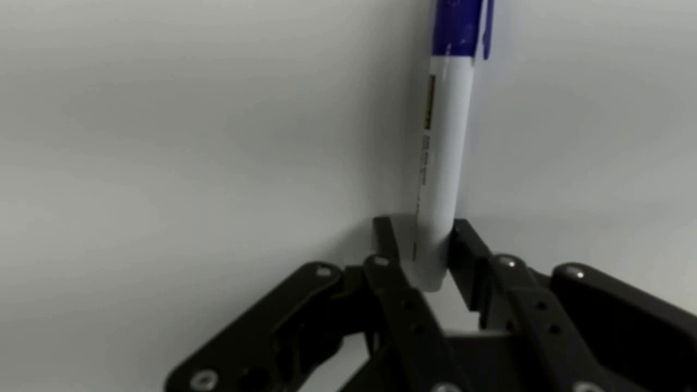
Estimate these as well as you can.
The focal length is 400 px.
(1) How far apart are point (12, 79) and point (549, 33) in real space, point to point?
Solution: The straight-line distance between point (12, 79) and point (549, 33) is 20.0cm.
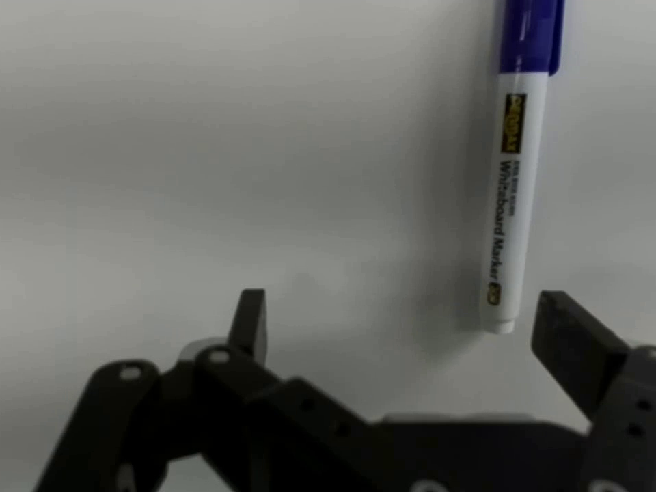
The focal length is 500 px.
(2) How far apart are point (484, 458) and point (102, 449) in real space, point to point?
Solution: The straight-line distance between point (484, 458) and point (102, 449) is 6.6cm.
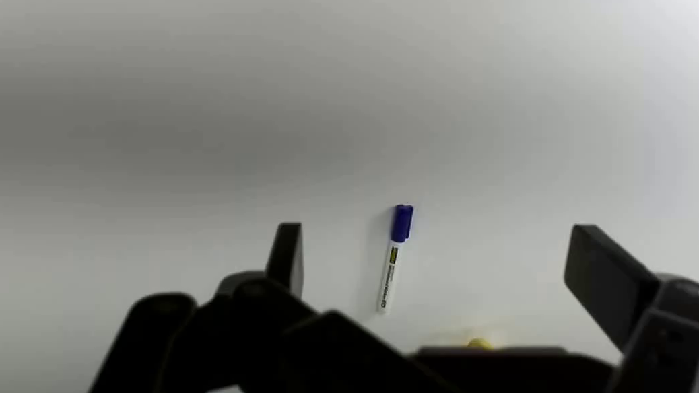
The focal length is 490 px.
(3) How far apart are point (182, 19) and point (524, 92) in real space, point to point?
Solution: The straight-line distance between point (182, 19) and point (524, 92) is 32.6cm.
